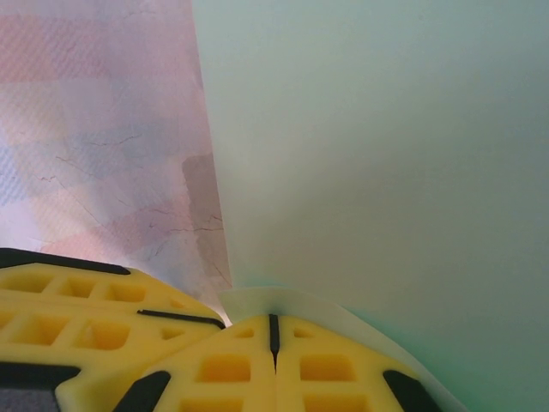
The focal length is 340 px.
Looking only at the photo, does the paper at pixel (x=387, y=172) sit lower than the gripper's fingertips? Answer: no
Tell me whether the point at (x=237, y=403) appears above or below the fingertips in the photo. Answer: below
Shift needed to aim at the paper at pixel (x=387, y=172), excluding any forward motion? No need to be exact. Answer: right 1 inch; up 2 inches
